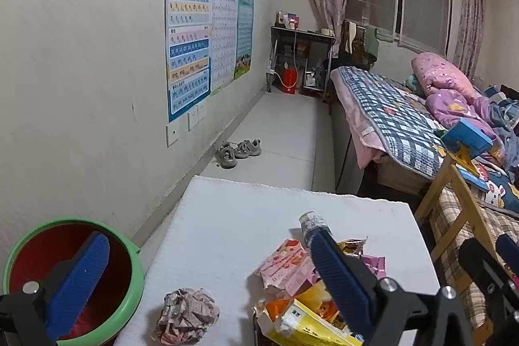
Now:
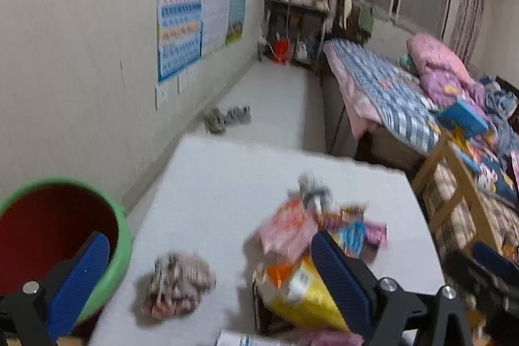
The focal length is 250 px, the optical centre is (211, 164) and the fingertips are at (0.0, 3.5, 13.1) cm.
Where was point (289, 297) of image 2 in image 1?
[283, 330]
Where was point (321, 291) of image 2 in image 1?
[311, 324]
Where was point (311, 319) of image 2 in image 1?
out of view
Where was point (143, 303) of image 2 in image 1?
[154, 332]
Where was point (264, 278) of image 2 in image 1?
[263, 312]
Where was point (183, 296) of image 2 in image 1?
[189, 326]
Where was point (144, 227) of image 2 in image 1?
[155, 264]
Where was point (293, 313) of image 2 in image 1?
[288, 343]
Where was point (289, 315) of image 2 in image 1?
[285, 345]
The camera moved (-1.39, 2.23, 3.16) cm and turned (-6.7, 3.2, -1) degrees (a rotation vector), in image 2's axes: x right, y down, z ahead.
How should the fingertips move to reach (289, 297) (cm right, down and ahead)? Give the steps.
In image 1: (283, 330)
Lens distortion: too large to triangulate
Estimated depth: about 19.1 cm
Right of the camera: about 6.9 cm
Down from the camera: about 11.9 cm
Offset = (right, down, depth) - fingertips = (6.9, 11.9, 19.1) - (0.0, 3.5, 13.1) = (6.9, 8.4, 6.0) cm
Would the fingertips close on that exact spot? no
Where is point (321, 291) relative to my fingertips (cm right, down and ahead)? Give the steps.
In image 1: (311, 324)
Lens distortion: too large to triangulate
Estimated depth: about 19.6 cm
Right of the camera: about 10.3 cm
Down from the camera: about 12.0 cm
Offset = (right, down, depth) - fingertips = (10.3, 12.0, 19.6) - (0.0, 3.5, 13.1) = (10.3, 8.5, 6.5) cm
Would the fingertips close on that exact spot? no
